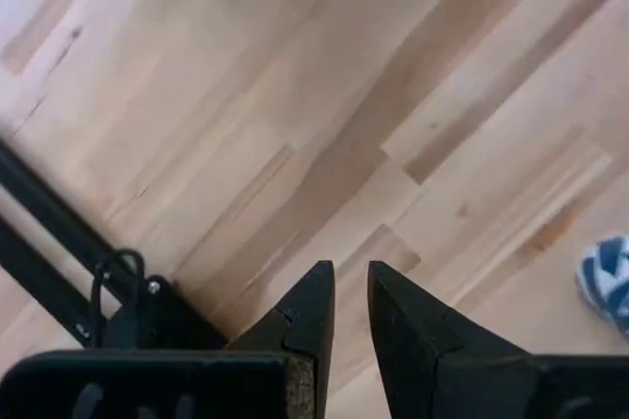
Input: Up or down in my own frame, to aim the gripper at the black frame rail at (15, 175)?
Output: down
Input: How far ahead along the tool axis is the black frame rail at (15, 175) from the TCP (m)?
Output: 0.212 metres
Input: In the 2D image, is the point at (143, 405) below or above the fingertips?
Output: below
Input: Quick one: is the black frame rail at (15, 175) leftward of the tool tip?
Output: yes
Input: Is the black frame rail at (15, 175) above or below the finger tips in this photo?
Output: above
